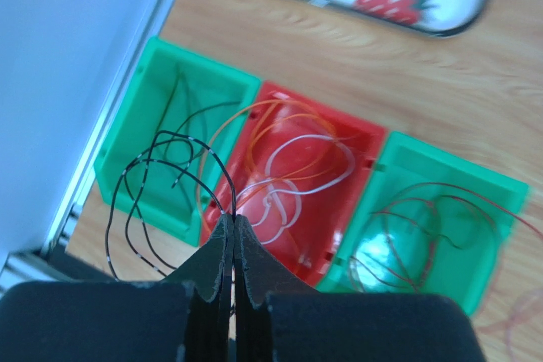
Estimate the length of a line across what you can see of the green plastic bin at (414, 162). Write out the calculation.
True span ≈ 12.0 cm
Opposite edges: (357, 207), (494, 268)
Span in pixels = √((494 - 357)² + (268 - 207)²) = 150 px
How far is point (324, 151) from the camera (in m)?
0.36
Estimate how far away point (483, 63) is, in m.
0.35
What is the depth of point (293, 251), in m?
0.36
